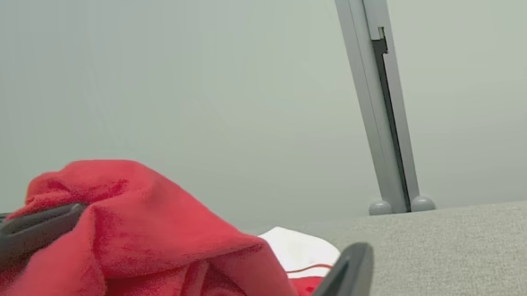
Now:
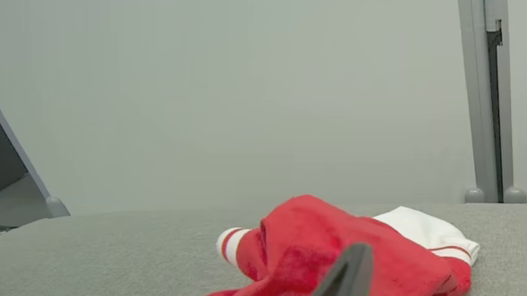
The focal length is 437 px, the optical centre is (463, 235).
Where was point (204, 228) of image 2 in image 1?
hidden
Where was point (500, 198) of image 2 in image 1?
[408, 208]
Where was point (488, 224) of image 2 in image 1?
[371, 236]
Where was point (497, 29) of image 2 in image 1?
[381, 36]
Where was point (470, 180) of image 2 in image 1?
[374, 193]
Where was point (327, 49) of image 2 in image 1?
[201, 66]
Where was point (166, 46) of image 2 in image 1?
[20, 73]
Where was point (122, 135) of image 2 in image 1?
out of view
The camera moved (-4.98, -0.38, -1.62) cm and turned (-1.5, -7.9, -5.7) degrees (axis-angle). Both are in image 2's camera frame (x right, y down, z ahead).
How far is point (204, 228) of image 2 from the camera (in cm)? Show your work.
In image 1: hidden, so can't triangulate
Depth ≈ 45.3 cm
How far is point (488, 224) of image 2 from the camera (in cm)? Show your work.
In image 1: (371, 236)
Lens distortion: small
Corrected for the turn = (371, 236) rotated by (1.5, 7.9, 5.7) degrees = (433, 219)
Shift in x = 433 − 488 = -55 px
Pixels from centre = 433 − 463 = -30 px
Depth = (focal length × move right − pixels from centre × move ahead) / shift = (437 × (-4.98) − (-30) × (-1.62)) / (-55) = (-2176.26 − 48.6) / (-55) = -2224.86 / (-55) = 40.5 cm
